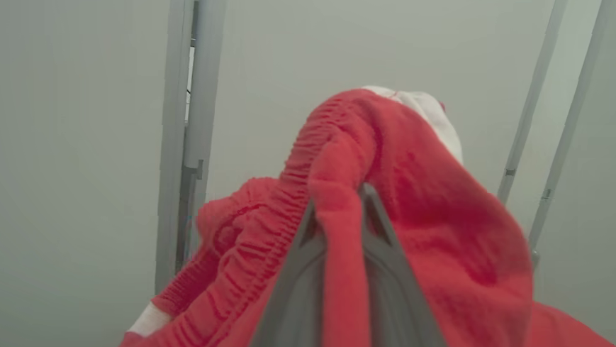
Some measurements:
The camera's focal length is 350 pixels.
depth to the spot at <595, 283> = 85.7 centimetres
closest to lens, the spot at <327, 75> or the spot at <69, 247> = The spot at <69, 247>
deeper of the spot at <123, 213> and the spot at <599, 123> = The spot at <599, 123>
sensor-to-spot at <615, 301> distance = 80.5 centimetres
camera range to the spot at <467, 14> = 79.5 centimetres
